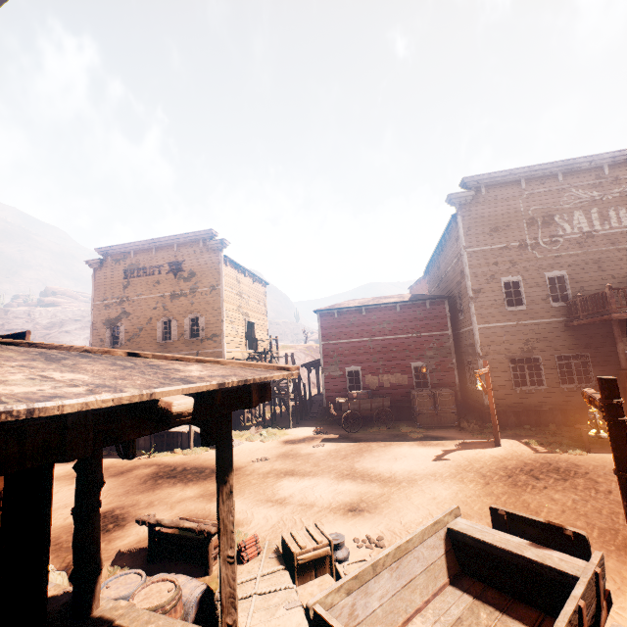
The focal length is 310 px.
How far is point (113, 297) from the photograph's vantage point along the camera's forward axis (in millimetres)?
21828

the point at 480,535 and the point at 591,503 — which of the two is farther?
the point at 591,503

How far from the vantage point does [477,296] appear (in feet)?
52.5

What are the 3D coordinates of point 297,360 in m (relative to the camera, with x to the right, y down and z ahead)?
(-2.46, 7.09, 47.78)

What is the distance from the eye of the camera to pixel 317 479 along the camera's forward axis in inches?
409

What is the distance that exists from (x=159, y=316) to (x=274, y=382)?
29.0 feet

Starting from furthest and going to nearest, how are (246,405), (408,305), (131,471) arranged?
(408,305)
(131,471)
(246,405)

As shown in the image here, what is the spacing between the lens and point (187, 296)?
20.6m

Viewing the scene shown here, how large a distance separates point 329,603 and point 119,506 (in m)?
9.22

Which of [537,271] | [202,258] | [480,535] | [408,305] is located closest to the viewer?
[480,535]

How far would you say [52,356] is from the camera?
2.46 meters

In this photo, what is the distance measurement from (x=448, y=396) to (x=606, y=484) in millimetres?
8002

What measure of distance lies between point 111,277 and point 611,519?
87.6ft

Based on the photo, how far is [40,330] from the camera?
65250mm

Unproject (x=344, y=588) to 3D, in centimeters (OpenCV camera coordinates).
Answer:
(31, 275, 313)

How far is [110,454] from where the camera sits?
15.7m

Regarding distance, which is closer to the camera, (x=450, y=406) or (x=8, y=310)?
(x=450, y=406)

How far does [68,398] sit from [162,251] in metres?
22.5

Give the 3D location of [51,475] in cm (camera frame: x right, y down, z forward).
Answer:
(-259, 161, 310)

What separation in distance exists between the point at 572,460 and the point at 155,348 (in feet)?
71.2

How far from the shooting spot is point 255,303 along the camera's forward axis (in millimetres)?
25281

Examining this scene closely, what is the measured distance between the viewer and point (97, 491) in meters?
4.03

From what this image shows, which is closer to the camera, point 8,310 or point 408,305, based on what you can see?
point 408,305
